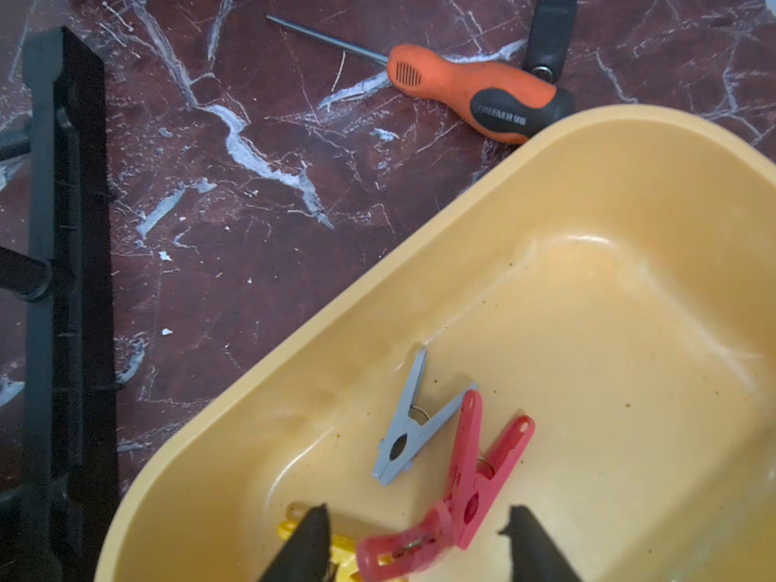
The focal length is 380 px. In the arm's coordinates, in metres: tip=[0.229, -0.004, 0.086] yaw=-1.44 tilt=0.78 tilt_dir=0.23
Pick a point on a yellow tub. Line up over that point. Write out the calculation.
Yellow tub: pixel (654, 299)
Spot straight below the gripper: (432, 491)
Error right in the picture ≈ 0.102 m
Error up in the picture ≈ 0.077 m
Picture right, in the arm's axes = (cos(yaw), sin(yaw)) = (cos(-1.44), sin(-1.44)) = (0.130, -0.991)
Picture up, in the arm's axes = (-sin(yaw), cos(yaw)) = (0.991, 0.130)
Move = error right * picture right + error up * picture up = 0.102 * (0.130, -0.991) + 0.077 * (0.991, 0.130) = (0.090, -0.091) m
Target = tip + move = (0.229, -0.004) + (0.090, -0.091) = (0.319, -0.095) m
Length of the move = sqrt(0.090^2 + (-0.091)^2) = 0.128 m
Lined up before the move (within 0.02 m)? 0.128 >= 0.02, so no
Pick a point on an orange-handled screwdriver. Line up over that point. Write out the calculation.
Orange-handled screwdriver: pixel (509, 104)
Spot straight below the gripper: (432, 491)
Error right in the picture ≈ 0.039 m
Error up in the picture ≈ 0.163 m
Picture right, in the arm's axes = (cos(yaw), sin(yaw)) = (cos(-1.44), sin(-1.44)) = (0.130, -0.991)
Picture up, in the arm's axes = (-sin(yaw), cos(yaw)) = (0.991, 0.130)
Move = error right * picture right + error up * picture up = 0.039 * (0.130, -0.991) + 0.163 * (0.991, 0.130) = (0.167, -0.017) m
Target = tip + move = (0.229, -0.004) + (0.167, -0.017) = (0.396, -0.021) m
Length of the move = sqrt(0.167^2 + (-0.017)^2) = 0.168 m
Lined up before the move (within 0.02 m)? 0.168 >= 0.02, so no
